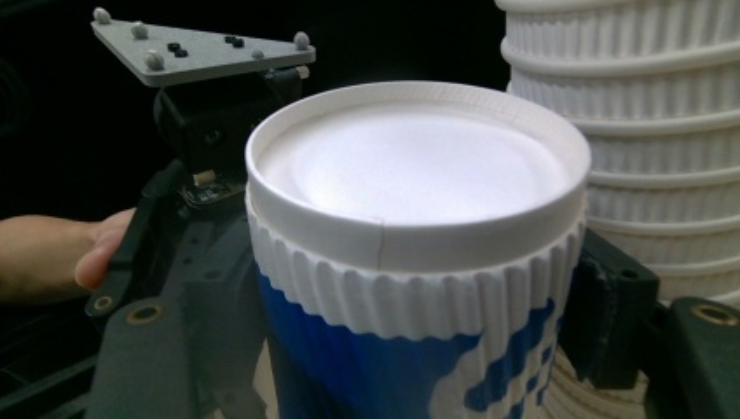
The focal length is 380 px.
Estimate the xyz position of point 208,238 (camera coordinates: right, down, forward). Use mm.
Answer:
(-59, 11, 139)

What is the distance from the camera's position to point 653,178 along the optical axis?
3.68 inches

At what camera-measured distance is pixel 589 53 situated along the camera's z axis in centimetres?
9.1

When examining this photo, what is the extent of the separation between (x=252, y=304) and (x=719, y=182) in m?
0.110

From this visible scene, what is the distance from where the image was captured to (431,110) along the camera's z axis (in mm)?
82

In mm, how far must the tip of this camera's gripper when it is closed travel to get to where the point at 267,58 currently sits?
83

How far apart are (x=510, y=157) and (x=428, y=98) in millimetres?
25

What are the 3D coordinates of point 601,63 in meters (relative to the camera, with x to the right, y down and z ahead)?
(0.055, -0.034, 0.089)

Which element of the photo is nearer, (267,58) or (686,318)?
(686,318)

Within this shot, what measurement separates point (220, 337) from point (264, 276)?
0.054 feet

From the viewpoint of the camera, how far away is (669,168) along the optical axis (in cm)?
9.2

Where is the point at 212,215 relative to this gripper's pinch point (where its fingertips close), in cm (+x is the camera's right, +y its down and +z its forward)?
(-7.1, -0.4, 3.8)

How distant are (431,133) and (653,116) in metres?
0.056

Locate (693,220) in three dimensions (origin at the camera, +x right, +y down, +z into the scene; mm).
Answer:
(83, 3, 97)

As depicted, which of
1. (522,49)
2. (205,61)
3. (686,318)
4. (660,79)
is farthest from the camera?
(205,61)

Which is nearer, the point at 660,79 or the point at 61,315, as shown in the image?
the point at 660,79

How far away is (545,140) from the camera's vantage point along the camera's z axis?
71mm

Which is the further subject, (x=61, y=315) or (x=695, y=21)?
(x=61, y=315)

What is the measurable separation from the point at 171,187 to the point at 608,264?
0.154 meters

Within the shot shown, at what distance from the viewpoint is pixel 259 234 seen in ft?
0.199

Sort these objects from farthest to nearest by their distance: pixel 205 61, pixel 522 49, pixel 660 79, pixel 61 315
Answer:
pixel 61 315, pixel 205 61, pixel 522 49, pixel 660 79

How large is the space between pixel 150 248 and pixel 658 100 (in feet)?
0.512

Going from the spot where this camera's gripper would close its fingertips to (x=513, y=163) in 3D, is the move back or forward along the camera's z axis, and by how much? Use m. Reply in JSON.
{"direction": "back", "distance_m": 0.045}

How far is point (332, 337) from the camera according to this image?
0.059 m

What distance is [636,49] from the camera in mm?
86

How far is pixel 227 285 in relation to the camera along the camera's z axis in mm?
68

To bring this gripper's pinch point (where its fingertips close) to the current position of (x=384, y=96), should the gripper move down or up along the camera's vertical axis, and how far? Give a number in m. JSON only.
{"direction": "up", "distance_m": 0.031}
